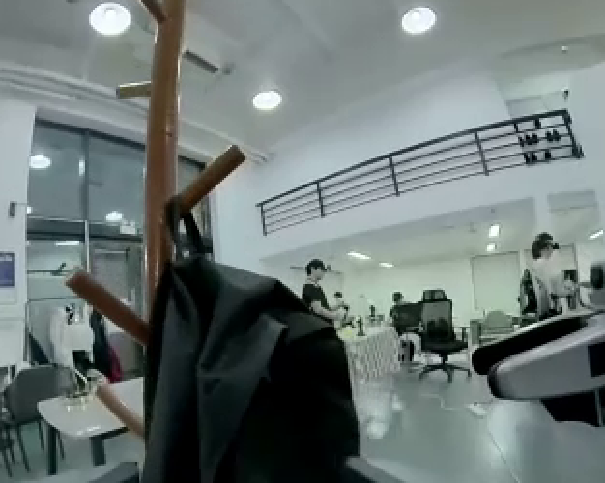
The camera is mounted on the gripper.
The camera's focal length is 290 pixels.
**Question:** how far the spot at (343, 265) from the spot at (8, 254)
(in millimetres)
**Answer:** roughly 6209 mm

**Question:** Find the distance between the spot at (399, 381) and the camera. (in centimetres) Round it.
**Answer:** roughly 362 cm

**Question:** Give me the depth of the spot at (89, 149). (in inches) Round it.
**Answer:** roughly 167 in

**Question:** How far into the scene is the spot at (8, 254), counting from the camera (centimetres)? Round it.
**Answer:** roughly 262 cm

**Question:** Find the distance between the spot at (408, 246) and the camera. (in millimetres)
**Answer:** roughly 6028 mm

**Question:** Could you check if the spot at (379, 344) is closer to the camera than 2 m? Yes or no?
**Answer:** no

